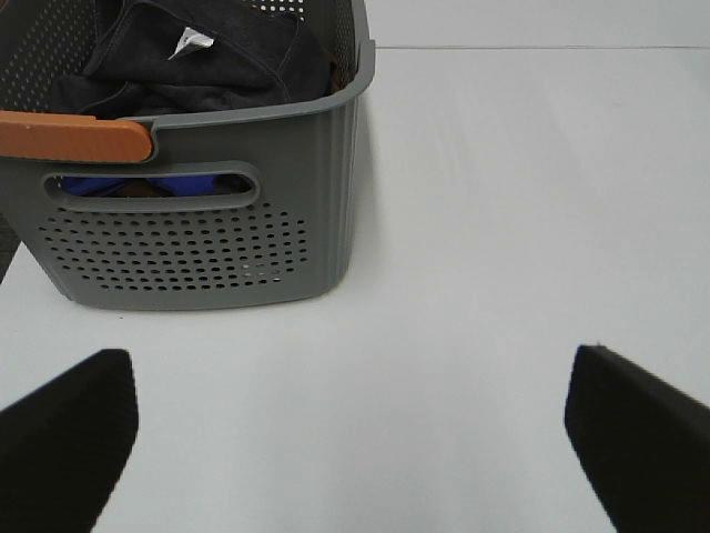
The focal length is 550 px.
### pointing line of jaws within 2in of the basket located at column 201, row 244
no

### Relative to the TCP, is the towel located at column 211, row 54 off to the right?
no

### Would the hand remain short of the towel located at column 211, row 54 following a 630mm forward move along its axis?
no

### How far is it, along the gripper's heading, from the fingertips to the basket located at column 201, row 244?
Something like 243mm.

